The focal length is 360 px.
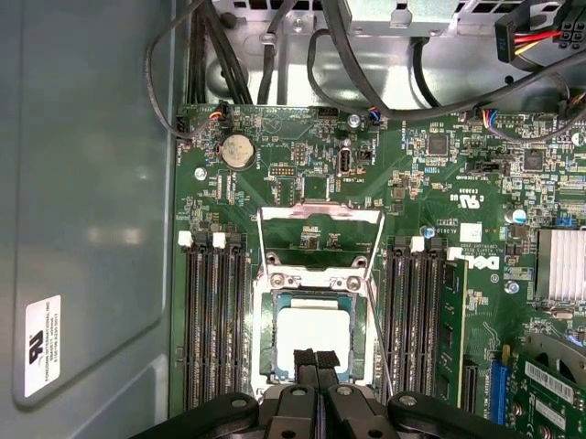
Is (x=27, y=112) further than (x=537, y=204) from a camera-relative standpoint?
No

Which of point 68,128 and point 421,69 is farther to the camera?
point 421,69

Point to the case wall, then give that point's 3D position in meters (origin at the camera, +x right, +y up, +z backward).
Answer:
[92,183], at (-0.082, 0.017, -0.147)

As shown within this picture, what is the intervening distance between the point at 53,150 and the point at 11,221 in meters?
0.030

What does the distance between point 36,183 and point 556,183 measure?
26.5cm

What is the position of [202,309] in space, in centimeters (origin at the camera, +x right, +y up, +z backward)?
(-5.6, -5.3, -22.6)

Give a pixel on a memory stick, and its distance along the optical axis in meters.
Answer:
(450, 319), 0.204 meters

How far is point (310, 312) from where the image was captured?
217mm

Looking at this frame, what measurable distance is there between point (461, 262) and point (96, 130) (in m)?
0.187

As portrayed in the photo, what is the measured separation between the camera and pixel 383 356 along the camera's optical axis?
0.730 ft

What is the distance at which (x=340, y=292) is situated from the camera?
221mm

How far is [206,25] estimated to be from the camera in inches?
9.11

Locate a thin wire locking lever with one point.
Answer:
(378, 328)

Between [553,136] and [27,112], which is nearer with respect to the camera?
[27,112]

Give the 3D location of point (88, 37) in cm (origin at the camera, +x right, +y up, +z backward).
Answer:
(-8.0, 7.4, -14.1)

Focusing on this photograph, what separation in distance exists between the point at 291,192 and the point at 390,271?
0.078 meters

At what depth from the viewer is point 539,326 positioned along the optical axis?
22.0cm

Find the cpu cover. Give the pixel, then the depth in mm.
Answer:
(320, 209), 222 mm

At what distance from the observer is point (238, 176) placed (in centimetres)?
22.7

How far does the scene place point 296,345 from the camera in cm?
21.6

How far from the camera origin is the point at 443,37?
234 mm
